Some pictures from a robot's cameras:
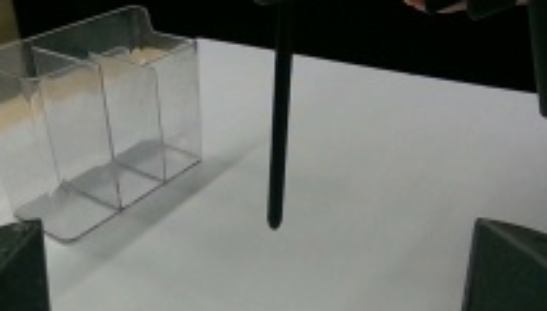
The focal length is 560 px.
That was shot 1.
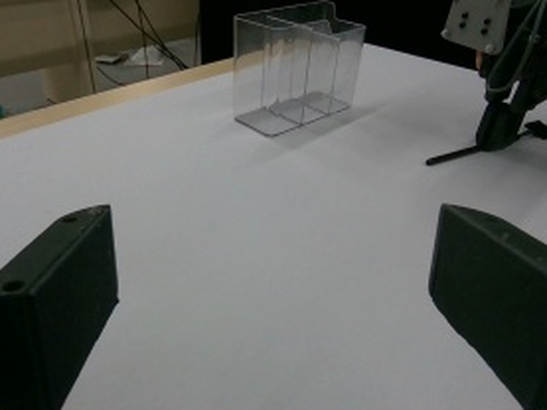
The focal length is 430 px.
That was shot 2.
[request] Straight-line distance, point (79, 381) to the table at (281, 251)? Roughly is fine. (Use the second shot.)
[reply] Roughly 14 cm in a straight line.
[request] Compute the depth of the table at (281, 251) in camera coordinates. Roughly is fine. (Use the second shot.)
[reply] About 28 cm from the camera.
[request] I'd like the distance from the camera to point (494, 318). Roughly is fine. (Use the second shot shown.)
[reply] 8 cm, roughly.
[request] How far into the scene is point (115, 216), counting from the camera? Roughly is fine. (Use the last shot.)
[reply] 30 cm or so.
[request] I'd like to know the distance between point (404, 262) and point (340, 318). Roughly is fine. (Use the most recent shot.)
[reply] approx 7 cm
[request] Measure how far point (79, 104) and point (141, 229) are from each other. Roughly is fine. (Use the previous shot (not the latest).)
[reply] Approximately 8 cm.
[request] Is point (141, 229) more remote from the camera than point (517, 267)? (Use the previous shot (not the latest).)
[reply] yes
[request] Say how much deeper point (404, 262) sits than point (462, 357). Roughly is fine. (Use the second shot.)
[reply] Close to 5 cm.
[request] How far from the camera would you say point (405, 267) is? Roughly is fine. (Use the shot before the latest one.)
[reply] Point (405, 267) sits about 31 cm away.
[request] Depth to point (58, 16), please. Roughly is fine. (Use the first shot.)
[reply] Looks like 124 cm.
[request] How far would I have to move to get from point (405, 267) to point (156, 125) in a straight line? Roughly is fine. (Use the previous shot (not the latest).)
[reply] Best guess: 17 cm.
